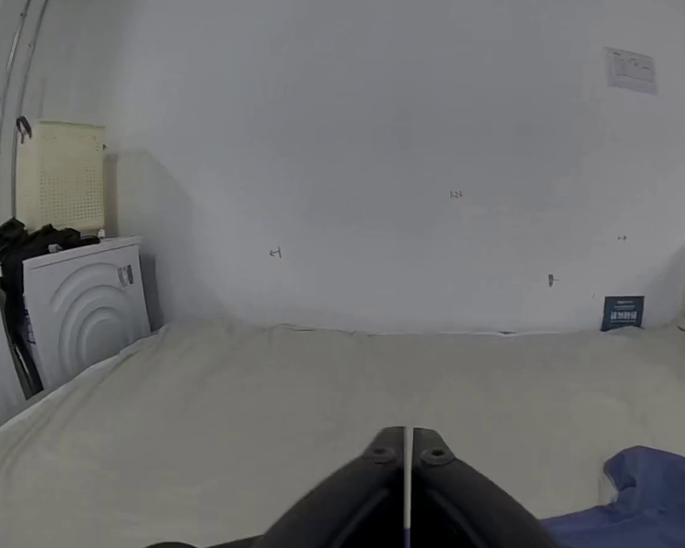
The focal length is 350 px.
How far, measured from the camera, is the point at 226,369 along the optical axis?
0.894 metres

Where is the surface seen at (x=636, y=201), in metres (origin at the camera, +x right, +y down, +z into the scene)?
(1.007, -0.265, 0.891)

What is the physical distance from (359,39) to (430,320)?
40.86 inches

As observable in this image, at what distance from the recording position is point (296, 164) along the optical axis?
1.208 metres

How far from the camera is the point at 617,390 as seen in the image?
0.587 meters

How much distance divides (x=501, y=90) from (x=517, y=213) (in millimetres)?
429

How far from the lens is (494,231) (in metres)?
1.062

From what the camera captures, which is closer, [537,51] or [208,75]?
[537,51]

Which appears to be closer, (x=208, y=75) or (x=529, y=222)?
(x=529, y=222)

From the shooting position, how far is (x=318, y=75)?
112.4 centimetres

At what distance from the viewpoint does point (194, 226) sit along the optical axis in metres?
1.375

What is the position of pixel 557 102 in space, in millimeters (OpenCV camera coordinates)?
(692, -590, 918)

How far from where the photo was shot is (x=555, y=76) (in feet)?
2.950

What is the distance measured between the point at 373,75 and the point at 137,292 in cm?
122.7

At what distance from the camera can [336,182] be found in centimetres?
118.0

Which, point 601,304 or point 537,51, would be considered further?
point 601,304

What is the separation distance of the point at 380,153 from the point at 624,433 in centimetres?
105.1

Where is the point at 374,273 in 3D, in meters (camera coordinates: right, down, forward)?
(0.109, -0.002, 1.201)

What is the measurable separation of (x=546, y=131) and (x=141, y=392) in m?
1.407

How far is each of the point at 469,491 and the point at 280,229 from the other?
1.249 m

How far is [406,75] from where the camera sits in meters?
1.044
